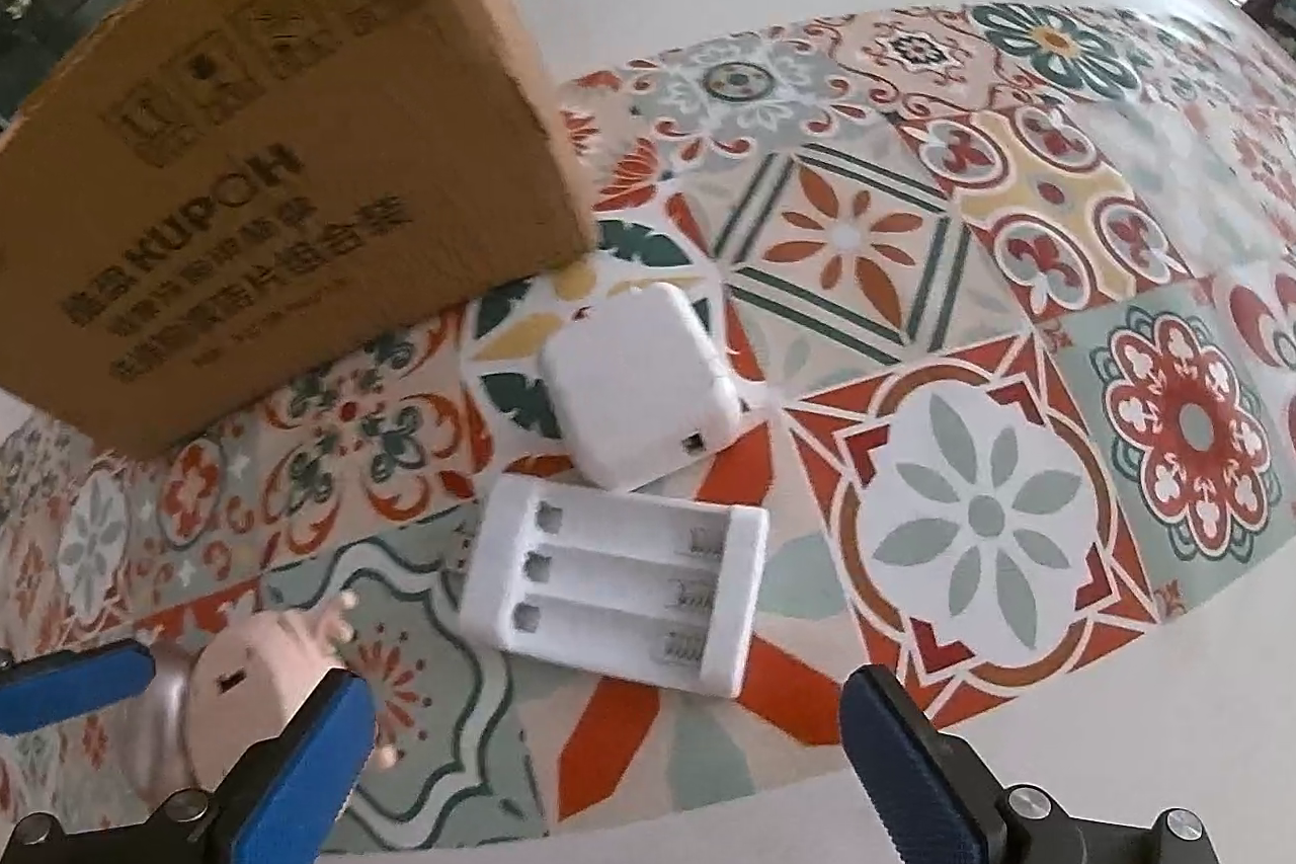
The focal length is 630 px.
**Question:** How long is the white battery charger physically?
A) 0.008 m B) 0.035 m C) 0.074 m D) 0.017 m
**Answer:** C

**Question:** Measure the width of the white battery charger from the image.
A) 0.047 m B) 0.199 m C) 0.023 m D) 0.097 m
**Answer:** A

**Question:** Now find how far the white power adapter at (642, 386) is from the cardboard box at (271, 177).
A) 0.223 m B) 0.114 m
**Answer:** B

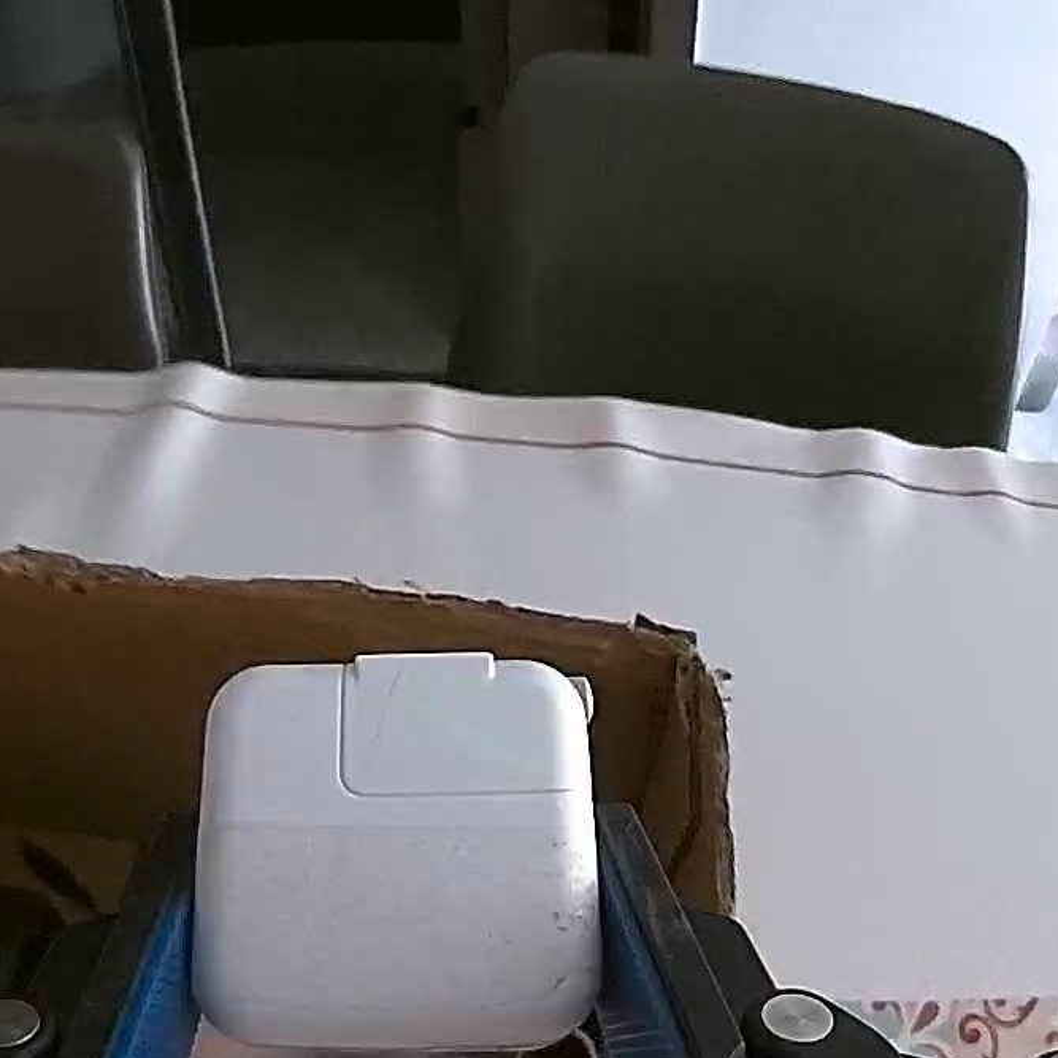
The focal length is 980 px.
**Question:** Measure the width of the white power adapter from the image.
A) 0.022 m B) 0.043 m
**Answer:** B

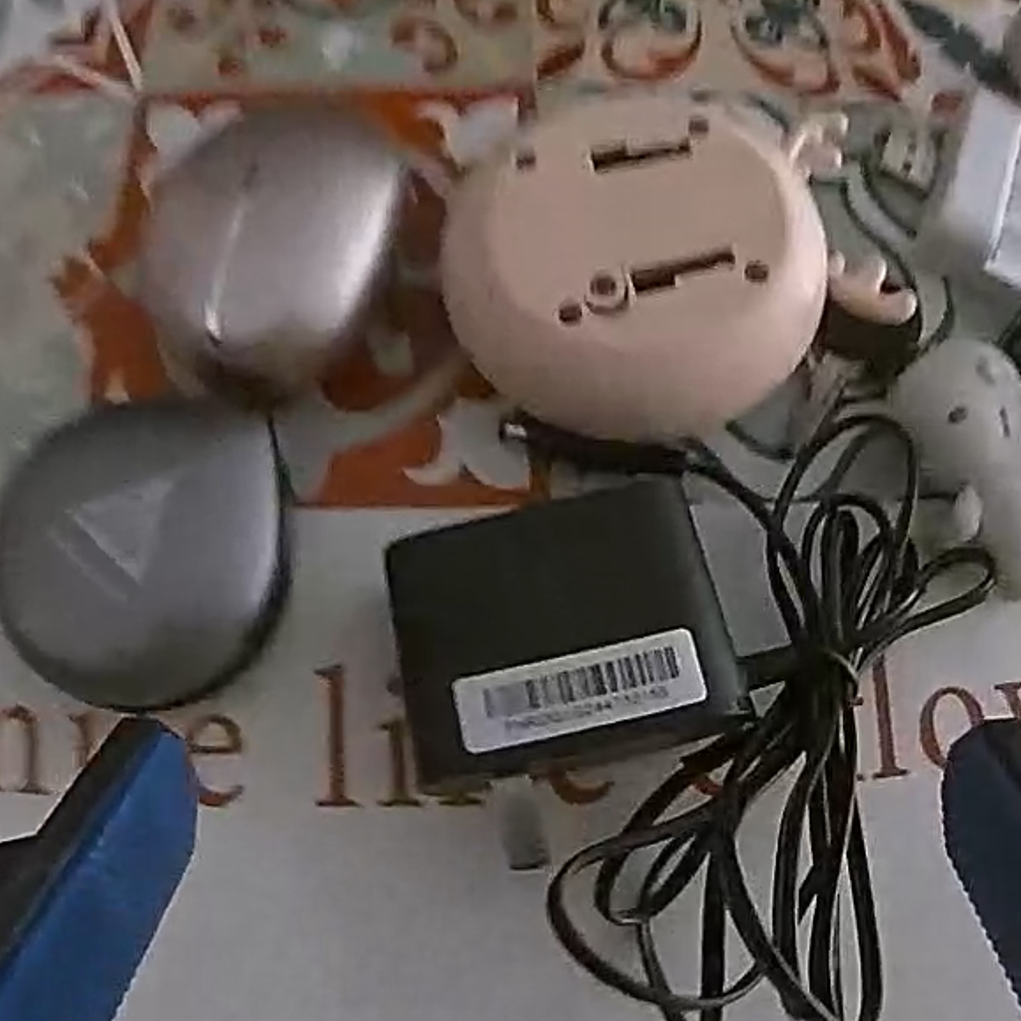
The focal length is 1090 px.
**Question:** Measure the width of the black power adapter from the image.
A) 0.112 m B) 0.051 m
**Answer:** B

